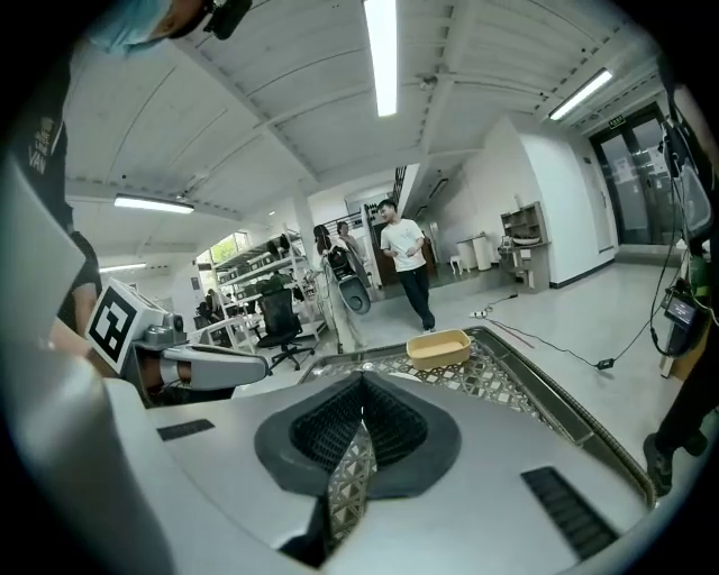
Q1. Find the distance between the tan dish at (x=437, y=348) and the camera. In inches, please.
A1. 18.5 inches.

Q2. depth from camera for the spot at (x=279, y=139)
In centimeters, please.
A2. Looks like 151.2 centimeters.

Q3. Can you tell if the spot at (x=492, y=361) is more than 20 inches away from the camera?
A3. No.

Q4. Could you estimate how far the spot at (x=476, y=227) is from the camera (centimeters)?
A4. About 349.4 centimeters.

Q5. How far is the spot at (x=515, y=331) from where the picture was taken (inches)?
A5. Roughly 53.3 inches.

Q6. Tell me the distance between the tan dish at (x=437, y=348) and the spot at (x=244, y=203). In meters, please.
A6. The distance is about 4.041 meters.

